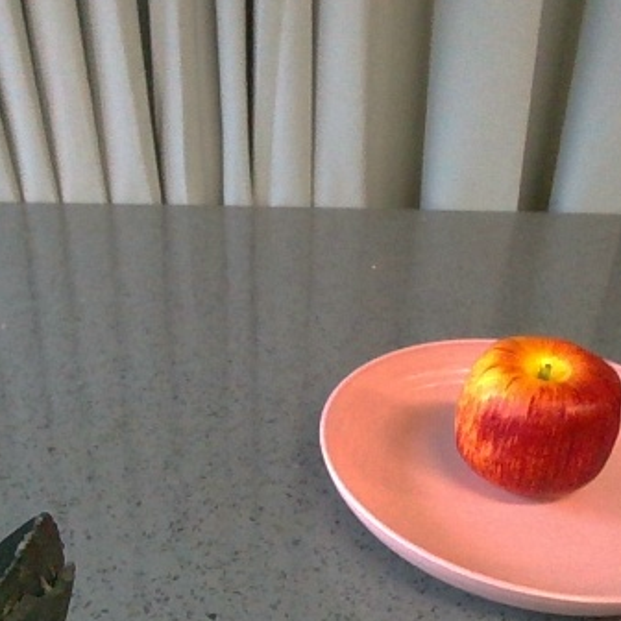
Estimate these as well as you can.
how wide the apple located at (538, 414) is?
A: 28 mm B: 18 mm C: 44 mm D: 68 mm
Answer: D: 68 mm
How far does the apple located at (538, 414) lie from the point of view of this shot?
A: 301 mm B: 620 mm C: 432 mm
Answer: A: 301 mm
